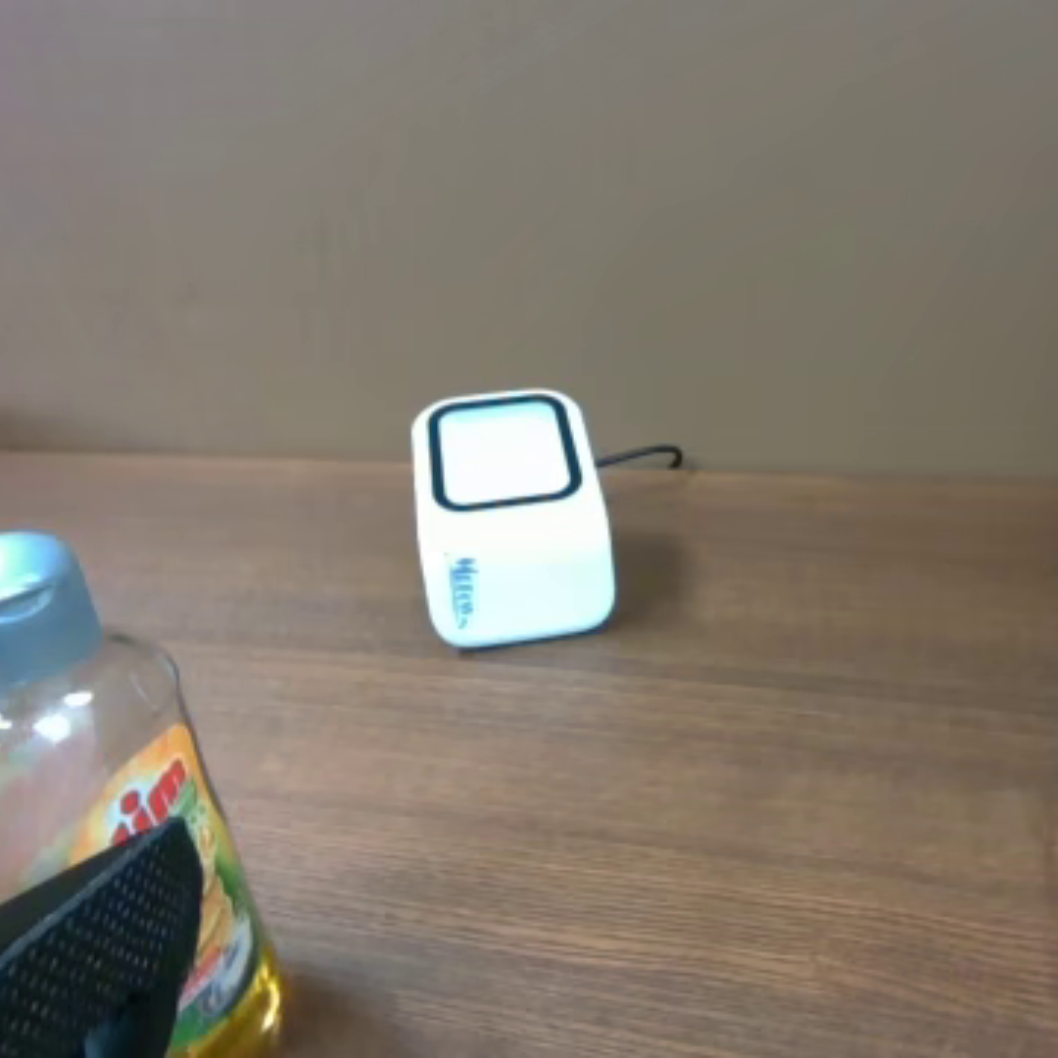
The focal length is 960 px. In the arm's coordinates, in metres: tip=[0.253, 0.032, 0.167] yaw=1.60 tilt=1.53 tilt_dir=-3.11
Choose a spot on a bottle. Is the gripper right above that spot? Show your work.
Bottle: at (63, 739)
Spot straight below the gripper: below the picture
Error right in the picture ≈ -0.137 m
Error up in the picture ≈ 0.098 m
Picture right, in the arm's axes = (cos(yaw), sin(yaw)) = (cos(1.60), sin(1.60)) = (-0.029, 1.000)
Picture up, in the arm's axes = (-sin(yaw), cos(yaw)) = (-1.000, -0.029)
Move = error right · picture right + error up · picture up = -0.137 · (-0.029, 1.000) + 0.098 · (-1.000, -0.029) = (-0.094, -0.140) m
Target = tip + move = (0.253, 0.032) + (-0.094, -0.140) = (0.159, -0.108) m
Length of the move = √((-0.094)² + (-0.140)²) = 0.169 m
Lined up (within 0.02 m)? 0.169 ≥ 0.02, so no
